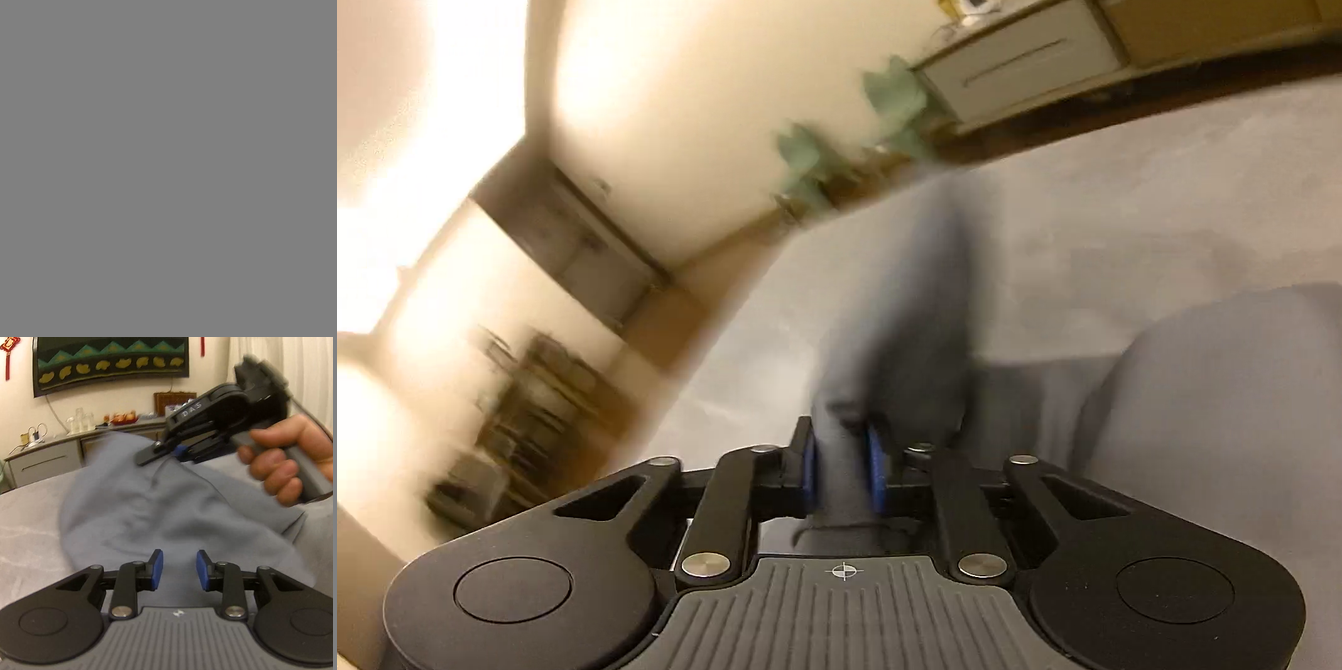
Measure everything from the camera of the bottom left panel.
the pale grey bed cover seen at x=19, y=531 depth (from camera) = 28.6 centimeters
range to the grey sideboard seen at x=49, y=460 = 122.5 centimeters
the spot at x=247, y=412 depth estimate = 15.2 centimeters
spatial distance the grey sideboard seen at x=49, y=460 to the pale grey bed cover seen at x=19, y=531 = 117.9 centimeters
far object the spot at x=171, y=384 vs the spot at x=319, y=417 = The spot at x=171, y=384
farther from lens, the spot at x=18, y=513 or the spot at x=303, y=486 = The spot at x=18, y=513
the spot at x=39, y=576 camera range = 20.6 centimeters
